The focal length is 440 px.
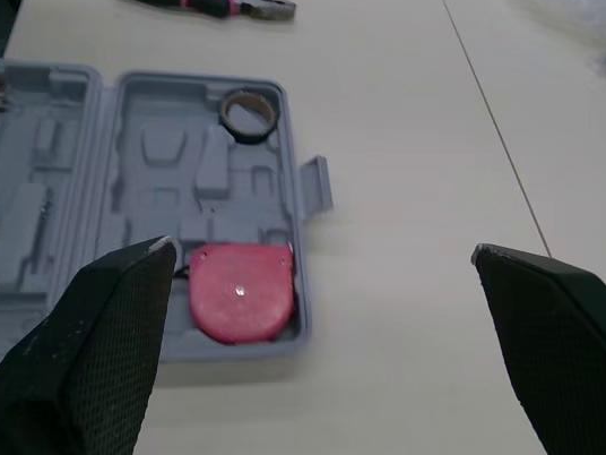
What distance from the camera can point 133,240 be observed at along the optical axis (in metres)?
0.248

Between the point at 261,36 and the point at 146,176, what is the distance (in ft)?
0.586

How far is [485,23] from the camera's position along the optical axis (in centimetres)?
47.0

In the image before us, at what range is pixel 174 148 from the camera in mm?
291

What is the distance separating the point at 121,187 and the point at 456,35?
1.198ft

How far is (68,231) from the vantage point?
0.235m

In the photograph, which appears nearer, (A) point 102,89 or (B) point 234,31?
(A) point 102,89

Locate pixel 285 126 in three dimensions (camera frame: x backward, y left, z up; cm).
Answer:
(-30.7, 1.2, 7.0)

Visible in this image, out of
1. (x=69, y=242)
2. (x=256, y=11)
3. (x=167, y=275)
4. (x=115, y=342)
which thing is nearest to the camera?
(x=115, y=342)

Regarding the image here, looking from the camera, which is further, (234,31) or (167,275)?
(234,31)

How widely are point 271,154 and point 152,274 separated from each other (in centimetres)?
23.0

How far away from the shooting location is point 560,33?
48.7cm

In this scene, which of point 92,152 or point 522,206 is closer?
point 92,152

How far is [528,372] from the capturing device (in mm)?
81

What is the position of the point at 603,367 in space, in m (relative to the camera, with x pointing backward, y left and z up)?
(-0.063, -0.043, -0.020)

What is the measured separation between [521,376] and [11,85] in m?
0.338

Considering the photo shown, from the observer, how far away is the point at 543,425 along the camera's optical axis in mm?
77

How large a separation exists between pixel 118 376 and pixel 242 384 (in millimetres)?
182

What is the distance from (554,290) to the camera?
2.88 inches

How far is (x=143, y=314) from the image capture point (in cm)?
7.9

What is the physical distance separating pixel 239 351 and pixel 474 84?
33.4 cm

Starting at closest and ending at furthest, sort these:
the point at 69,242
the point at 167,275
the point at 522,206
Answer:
1. the point at 167,275
2. the point at 69,242
3. the point at 522,206

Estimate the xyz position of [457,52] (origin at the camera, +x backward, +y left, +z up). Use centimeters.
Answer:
(-43.4, -15.2, 17.3)
